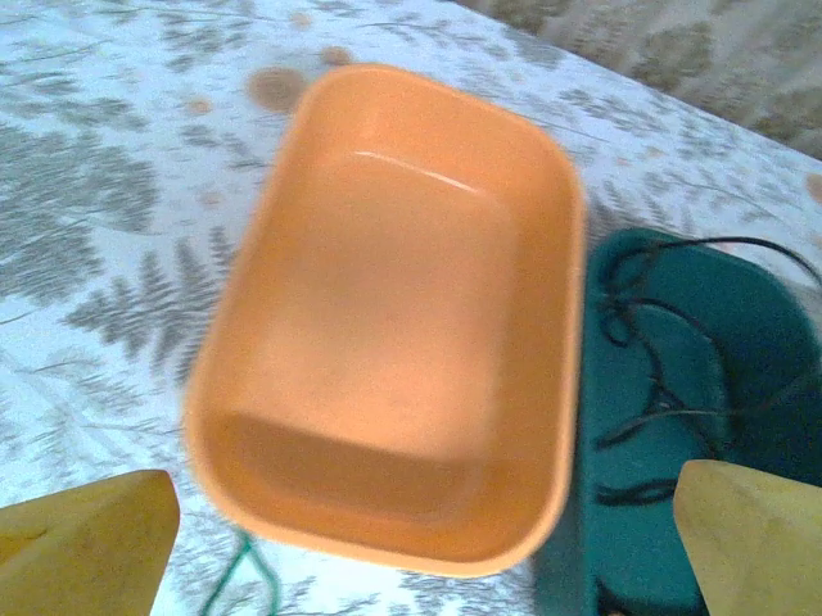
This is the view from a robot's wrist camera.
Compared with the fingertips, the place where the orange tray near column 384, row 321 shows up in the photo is higher.
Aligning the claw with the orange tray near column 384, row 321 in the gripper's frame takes 0.8 inches left and 2.4 inches down.
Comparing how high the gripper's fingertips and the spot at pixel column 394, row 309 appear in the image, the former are lower.
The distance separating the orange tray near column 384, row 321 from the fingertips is 7.7 inches.
